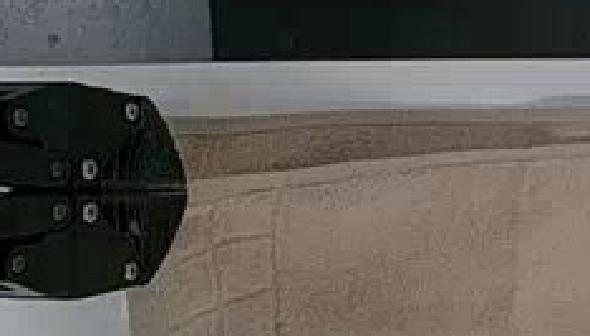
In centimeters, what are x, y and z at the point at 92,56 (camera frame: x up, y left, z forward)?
(18.7, 33.8, 98.7)

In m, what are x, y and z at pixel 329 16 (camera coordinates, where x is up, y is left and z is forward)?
(0.202, -0.048, 0.741)

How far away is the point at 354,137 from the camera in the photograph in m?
0.287

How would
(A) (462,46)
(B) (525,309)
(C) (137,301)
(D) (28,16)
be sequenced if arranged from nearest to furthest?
1. (C) (137,301)
2. (B) (525,309)
3. (A) (462,46)
4. (D) (28,16)

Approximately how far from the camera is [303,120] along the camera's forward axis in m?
0.283

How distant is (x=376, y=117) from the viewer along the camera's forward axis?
289mm

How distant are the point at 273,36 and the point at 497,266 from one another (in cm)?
50.2

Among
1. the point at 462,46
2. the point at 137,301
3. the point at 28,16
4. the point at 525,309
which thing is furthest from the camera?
the point at 28,16

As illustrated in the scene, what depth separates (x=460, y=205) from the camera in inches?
11.92

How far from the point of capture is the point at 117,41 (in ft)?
3.267

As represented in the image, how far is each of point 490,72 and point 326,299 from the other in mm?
157

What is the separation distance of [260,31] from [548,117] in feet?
1.605

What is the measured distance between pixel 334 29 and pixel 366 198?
1.630 ft

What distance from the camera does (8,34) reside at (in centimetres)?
96.7

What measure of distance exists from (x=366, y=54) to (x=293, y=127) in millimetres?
502

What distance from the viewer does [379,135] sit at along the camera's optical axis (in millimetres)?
289

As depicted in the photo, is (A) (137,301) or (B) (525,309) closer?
(A) (137,301)

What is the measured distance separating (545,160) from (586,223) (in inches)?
2.11

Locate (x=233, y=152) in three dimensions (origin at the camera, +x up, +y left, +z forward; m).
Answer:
(0.007, 0.029, 0.277)

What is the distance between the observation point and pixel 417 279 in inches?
11.98

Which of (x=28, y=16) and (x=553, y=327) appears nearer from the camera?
(x=553, y=327)

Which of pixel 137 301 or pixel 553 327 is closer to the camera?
pixel 137 301

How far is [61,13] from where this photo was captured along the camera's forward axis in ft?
3.205
